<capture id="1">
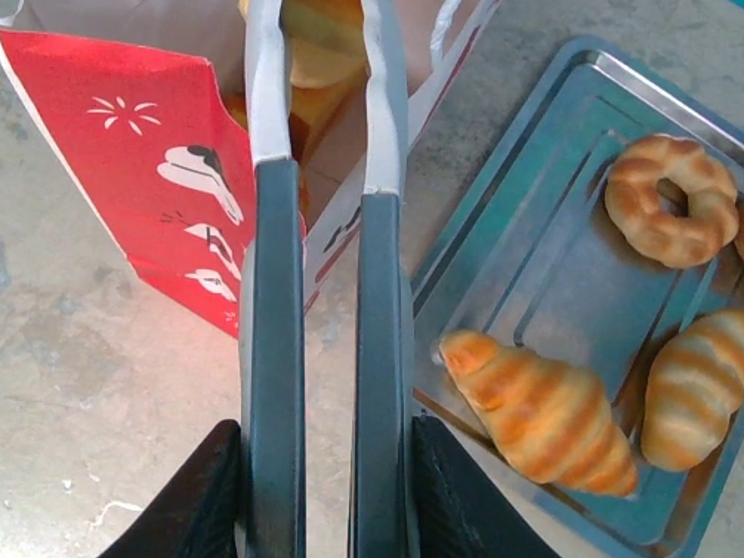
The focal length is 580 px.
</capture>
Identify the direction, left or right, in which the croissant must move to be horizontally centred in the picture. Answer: left
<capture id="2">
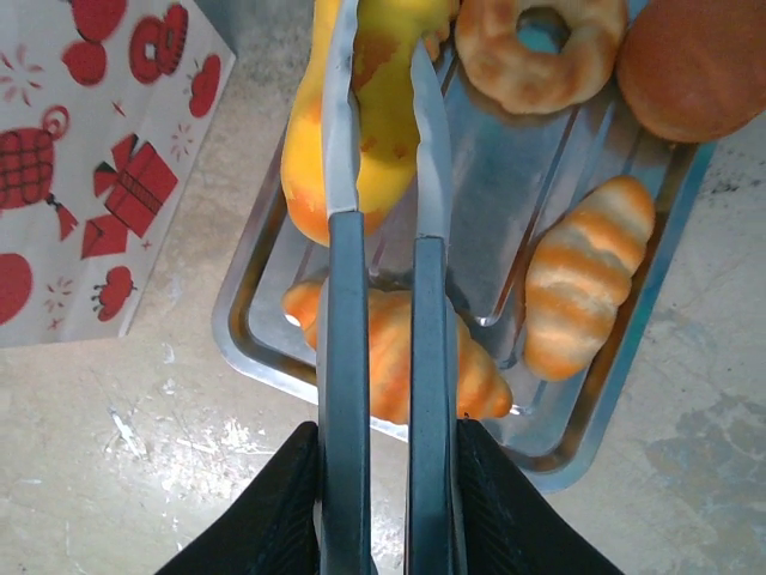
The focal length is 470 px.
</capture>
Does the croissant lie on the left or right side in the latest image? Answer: right
